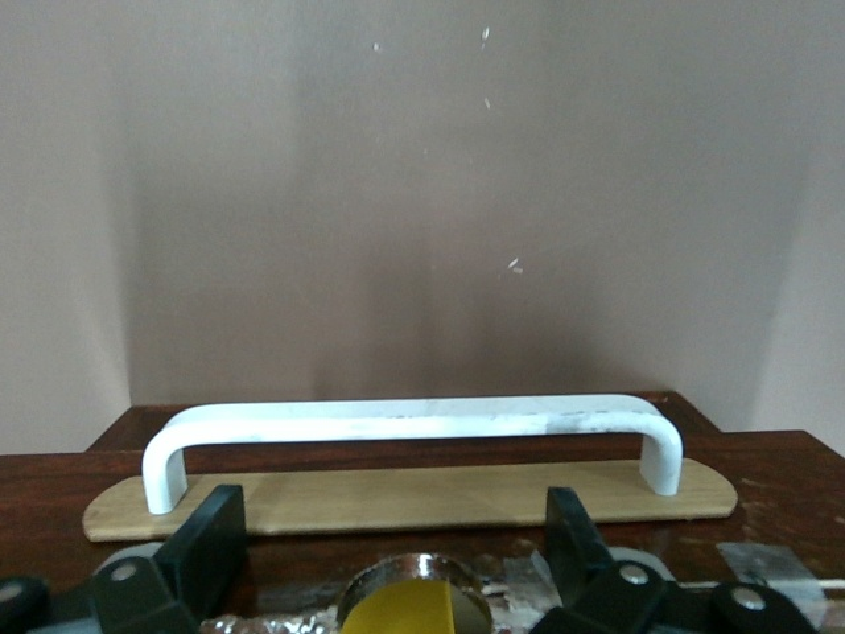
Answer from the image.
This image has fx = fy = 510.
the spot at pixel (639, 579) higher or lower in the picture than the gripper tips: Lower.
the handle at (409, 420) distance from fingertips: 1.2 inches.
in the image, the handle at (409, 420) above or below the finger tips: Above.
